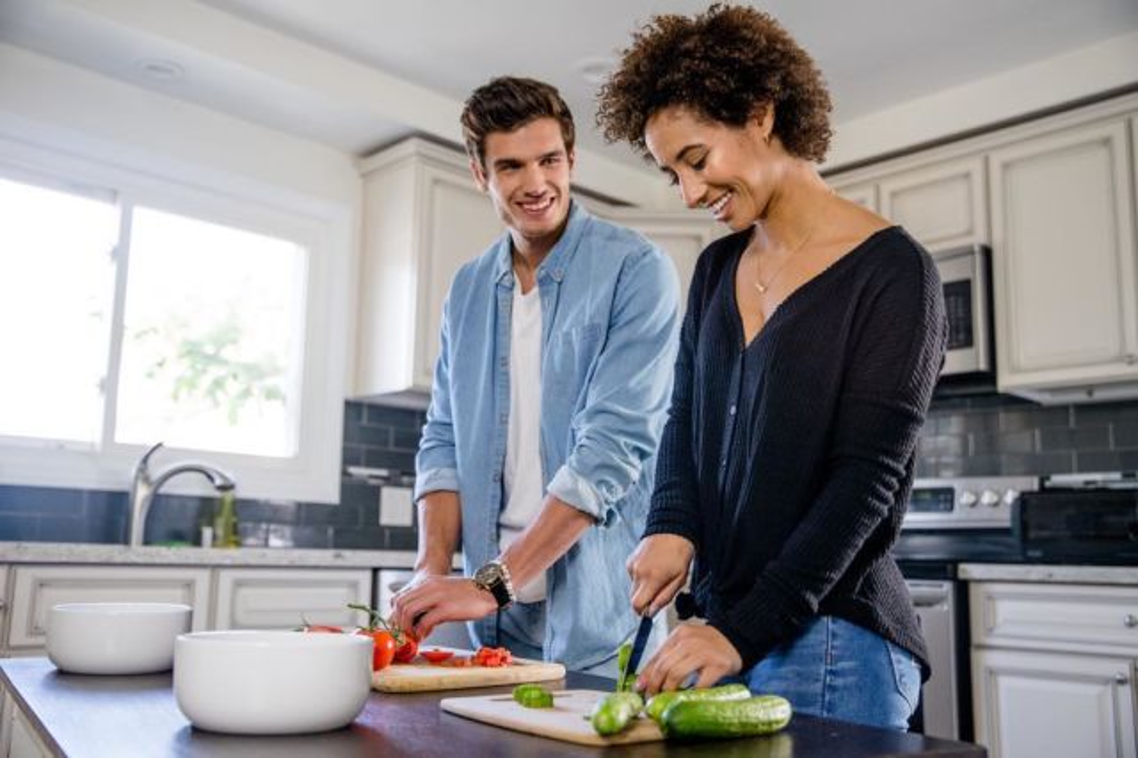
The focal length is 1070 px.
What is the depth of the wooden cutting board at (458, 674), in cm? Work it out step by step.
Edges: (371, 678), (562, 665)
Actual span: about 18.9 cm
Span in the image = sqrt((562 - 371)^2 + (678 - 665)^2) = 191 px
Distance = focal length * actual span / span in the image = 1070 * 18.9 / 191 = 105.9 cm
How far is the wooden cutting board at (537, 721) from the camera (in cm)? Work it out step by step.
Edges: (452, 714), (643, 714)
Actual span: about 14.5 cm
Span in the image = 643 - 452 = 191 px
Distance = focal length * actual span / span in the image = 1070 * 14.5 / 191 = 81.2 cm
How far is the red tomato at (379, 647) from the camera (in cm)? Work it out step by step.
Edges: (373, 628), (386, 667)
Actual span: about 4.2 cm
Span in the image = sqrt((386 - 373)^2 + (667 - 628)^2) = 41 px
Distance = focal length * actual span / span in the image = 1070 * 4.2 / 41 = 109.6 cm
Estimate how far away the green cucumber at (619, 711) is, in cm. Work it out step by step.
Edges: (591, 714), (640, 714)
Actual span: about 3.3 cm
Span in the image = 640 - 591 = 49 px
Distance = focal length * actual span / span in the image = 1070 * 3.3 / 49 = 72.1 cm
